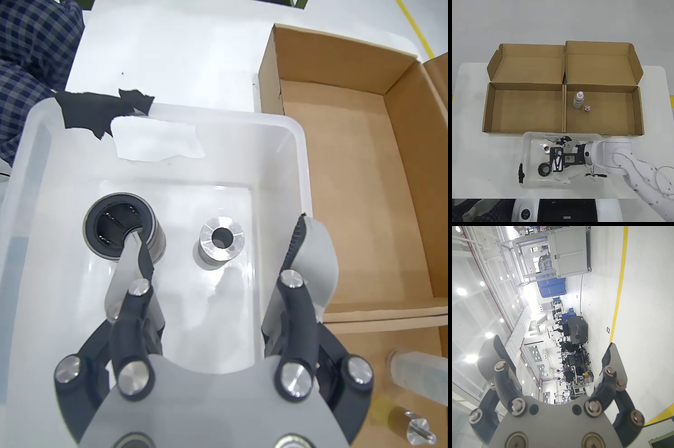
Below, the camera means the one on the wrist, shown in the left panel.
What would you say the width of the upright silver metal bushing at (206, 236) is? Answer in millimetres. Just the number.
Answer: 37
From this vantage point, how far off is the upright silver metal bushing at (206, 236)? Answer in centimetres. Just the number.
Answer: 18.2
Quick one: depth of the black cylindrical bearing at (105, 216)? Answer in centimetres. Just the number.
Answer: 16.4
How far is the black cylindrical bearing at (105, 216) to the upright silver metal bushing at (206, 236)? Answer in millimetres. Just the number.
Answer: 79
